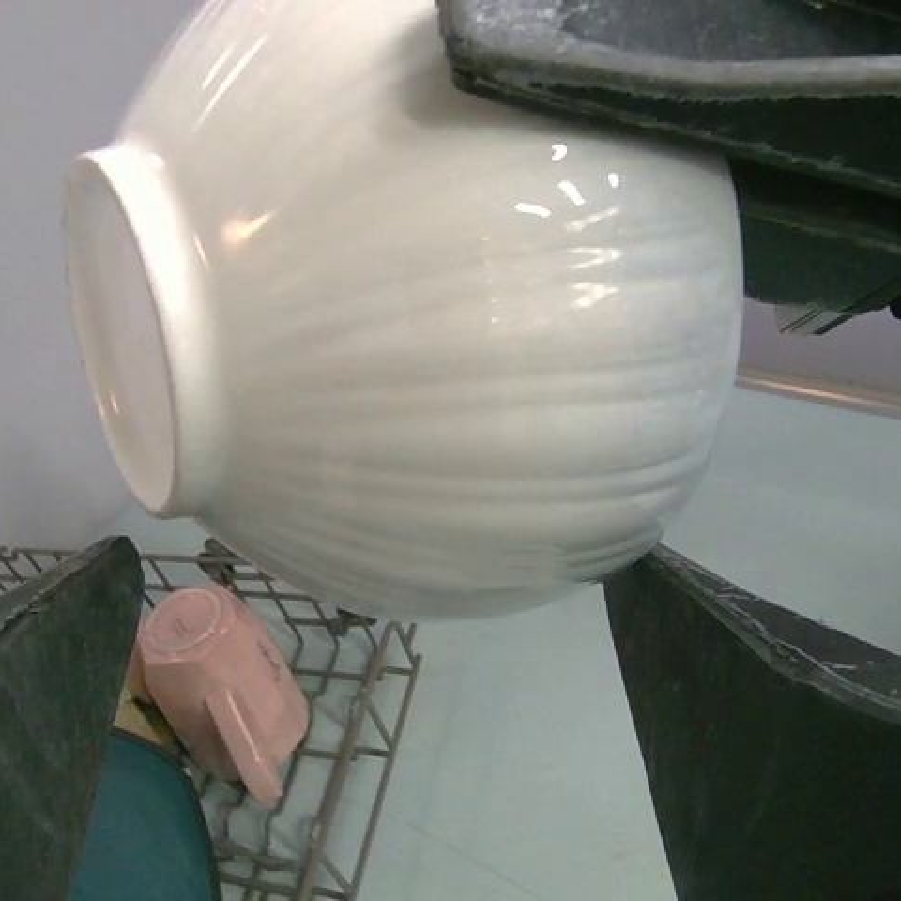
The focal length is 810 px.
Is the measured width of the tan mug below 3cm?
Nope.
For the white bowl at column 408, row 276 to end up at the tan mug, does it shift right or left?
Left.
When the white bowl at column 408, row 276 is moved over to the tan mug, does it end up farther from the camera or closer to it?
Farther.
